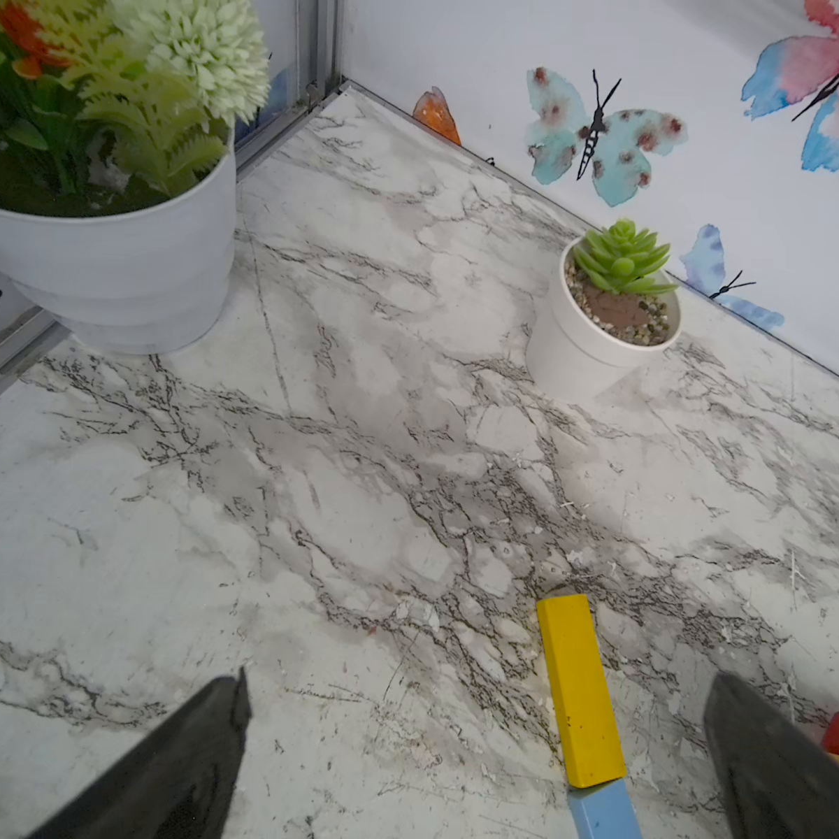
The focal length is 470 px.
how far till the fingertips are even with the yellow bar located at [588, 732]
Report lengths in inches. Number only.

3.9

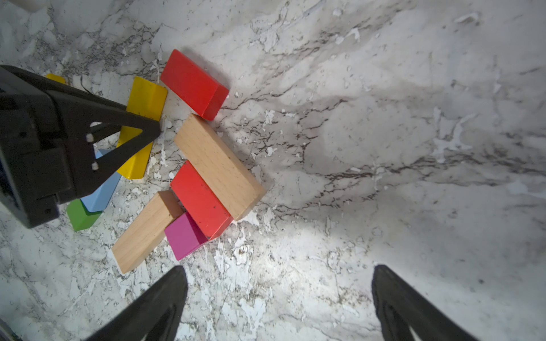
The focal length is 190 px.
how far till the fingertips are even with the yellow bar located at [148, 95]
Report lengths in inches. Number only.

5.0

